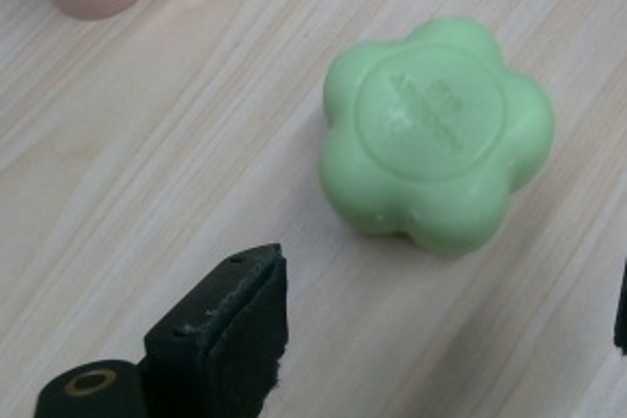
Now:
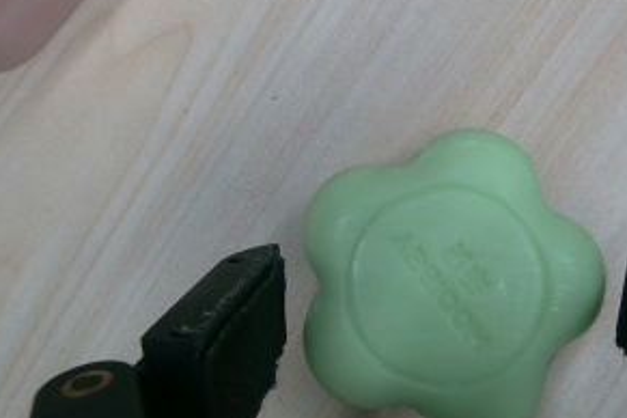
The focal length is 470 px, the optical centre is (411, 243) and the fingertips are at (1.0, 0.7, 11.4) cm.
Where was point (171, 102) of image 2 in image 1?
[226, 38]
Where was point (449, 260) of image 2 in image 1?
[432, 92]
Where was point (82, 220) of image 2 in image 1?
[148, 122]
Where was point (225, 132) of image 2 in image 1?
[266, 58]
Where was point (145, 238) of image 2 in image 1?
[196, 135]
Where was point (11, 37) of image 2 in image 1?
out of view
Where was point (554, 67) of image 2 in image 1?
[522, 12]
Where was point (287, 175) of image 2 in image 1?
[312, 88]
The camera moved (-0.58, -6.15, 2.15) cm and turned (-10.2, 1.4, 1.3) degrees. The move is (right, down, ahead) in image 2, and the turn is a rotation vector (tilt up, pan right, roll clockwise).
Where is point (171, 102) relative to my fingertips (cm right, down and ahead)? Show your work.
In image 1: (226, 38)
Lens distortion: small
With the camera's turn undone = (226, 38) rotated by (10.2, -1.4, -1.3) degrees = (187, -69)
Parallax in y = -69 - 102 = -171 px
Pixels from centre = -69 - 243 = -312 px
Depth = (focal length * move down - pixels from centre * move ahead) / parallax = (470 * (-6.15) - (-312) * 2.15) / (-171) = (-2890.5 - (-670.8)) / (-171) = -2219.7 / (-171) = 13.0 cm
Right of the camera = (x - centre x) * depth / focal length = (171 - 411) * 13.0 / 470 = -6.6 cm
Down from the camera = (y - centre y) * depth / focal length = (102 - 243) * 13.0 / 470 = -3.9 cm
From the fingertips = (right, down, depth) - fingertips = (-6.6, -3.9, 13.0) - (1.0, 0.7, 11.4) = (-7.6, -4.6, 1.6) cm
Would the fingertips close on that exact spot? no
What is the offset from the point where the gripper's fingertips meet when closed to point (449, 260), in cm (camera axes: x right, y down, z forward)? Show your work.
In image 1: (432, 92)
Lens distortion: small
With the camera's turn undone = (432, 92) rotated by (10.2, -1.4, -1.3) degrees = (417, -7)
Parallax in y = -7 - 260 = -267 px
Pixels from centre = -7 - 243 = -250 px
Depth = (focal length * move down - pixels from centre * move ahead) / parallax = (470 * (-6.15) - (-250) * 2.15) / (-267) = (-2890.5 - (-537.5)) / (-267) = -2353 / (-267) = 8.8 cm
Right of the camera = (x - centre x) * depth / focal length = (449 - 411) * 8.8 / 470 = 0.7 cm
Down from the camera = (y - centre y) * depth / focal length = (260 - 243) * 8.8 / 470 = 0.3 cm
From the fingertips = (right, down, depth) - fingertips = (0.7, 0.3, 8.8) - (1.0, 0.7, 11.4) = (-0.3, -0.4, -2.6) cm
Would the fingertips close on that exact spot? maybe
